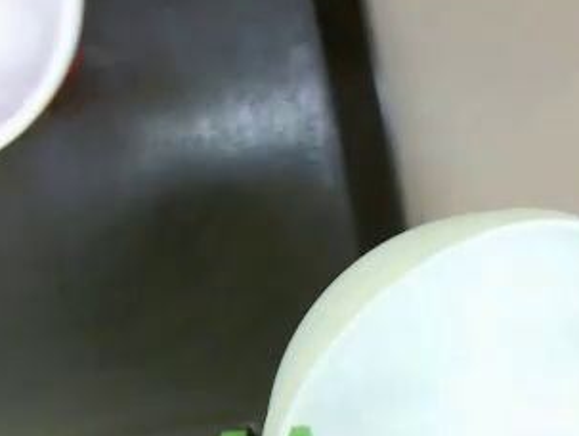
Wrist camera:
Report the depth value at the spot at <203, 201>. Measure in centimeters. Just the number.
30.3
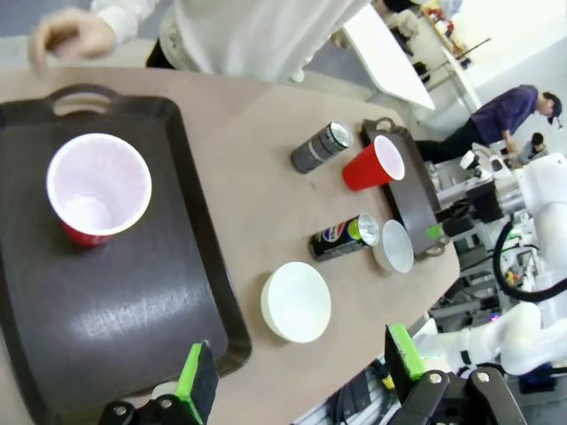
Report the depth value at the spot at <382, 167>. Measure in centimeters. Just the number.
58.8
